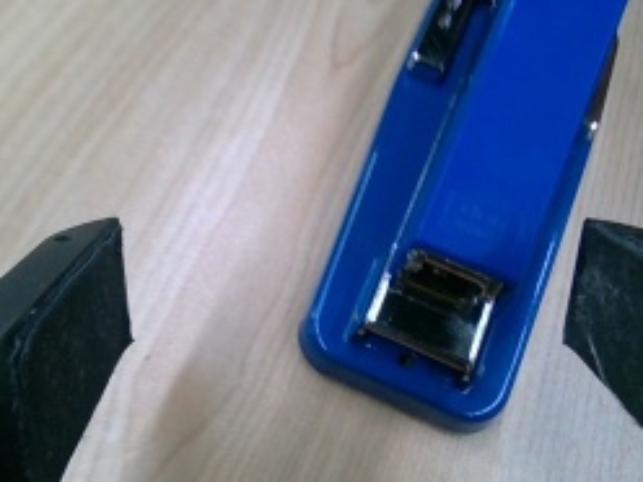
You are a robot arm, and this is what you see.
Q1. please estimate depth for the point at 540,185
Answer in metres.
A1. Somewhere near 0.11 m.

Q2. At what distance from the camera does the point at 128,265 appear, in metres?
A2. Roughly 0.14 m from the viewpoint.

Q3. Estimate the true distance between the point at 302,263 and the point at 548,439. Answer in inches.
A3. About 3 in.

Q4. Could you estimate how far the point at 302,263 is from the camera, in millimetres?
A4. It's about 145 mm away.

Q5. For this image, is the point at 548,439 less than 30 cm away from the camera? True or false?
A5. True

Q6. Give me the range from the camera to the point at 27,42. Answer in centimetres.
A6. About 17 cm.

